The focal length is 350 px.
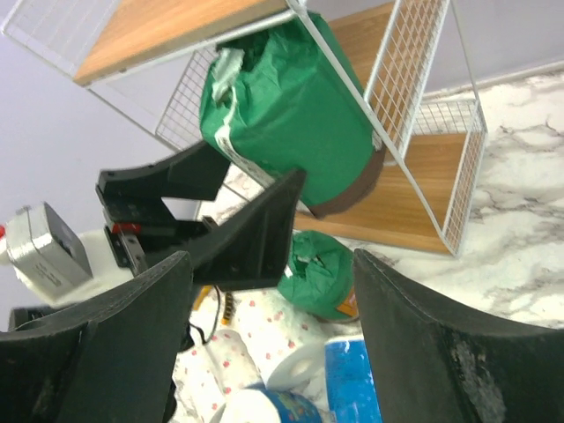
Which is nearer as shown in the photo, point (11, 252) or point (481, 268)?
point (11, 252)

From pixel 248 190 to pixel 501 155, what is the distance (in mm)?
488

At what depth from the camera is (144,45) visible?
0.265m

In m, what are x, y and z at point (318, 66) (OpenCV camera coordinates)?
(0.020, -0.087, 0.204)

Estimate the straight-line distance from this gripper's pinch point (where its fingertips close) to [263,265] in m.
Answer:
0.097

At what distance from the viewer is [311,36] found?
0.655 ft

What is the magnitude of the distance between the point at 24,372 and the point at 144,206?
0.764ft

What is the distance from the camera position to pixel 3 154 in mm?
609

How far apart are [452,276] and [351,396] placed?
0.688ft

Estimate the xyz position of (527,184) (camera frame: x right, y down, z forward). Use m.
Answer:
(0.319, -0.038, 0.448)

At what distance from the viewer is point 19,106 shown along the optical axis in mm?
634

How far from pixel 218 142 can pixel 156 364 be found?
150 mm

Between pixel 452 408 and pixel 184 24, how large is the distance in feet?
0.830

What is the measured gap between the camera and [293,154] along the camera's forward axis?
9.03 inches

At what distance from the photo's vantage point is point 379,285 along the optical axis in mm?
108

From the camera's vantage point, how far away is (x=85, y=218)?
0.712 m

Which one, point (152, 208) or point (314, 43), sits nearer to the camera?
point (314, 43)

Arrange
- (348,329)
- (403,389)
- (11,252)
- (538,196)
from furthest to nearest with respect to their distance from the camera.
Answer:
(348,329) → (538,196) → (11,252) → (403,389)

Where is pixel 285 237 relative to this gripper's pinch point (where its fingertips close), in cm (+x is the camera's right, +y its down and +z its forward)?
(0.7, -0.2, 9.9)

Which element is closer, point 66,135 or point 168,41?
point 168,41

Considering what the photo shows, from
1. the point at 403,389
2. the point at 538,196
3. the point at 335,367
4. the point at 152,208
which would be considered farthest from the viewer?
the point at 538,196

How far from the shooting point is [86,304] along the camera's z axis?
9.1 cm

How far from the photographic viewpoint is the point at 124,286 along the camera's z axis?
10.3 centimetres

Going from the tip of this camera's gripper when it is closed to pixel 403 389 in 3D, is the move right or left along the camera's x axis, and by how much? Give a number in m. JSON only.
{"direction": "right", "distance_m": 0.036}

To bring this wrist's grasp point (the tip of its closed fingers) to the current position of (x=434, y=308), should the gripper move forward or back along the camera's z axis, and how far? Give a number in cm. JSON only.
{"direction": "back", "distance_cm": 6.7}

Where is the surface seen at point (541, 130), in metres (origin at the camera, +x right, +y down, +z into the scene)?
(0.349, -0.112, 0.464)

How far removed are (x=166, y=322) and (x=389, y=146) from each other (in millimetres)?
212
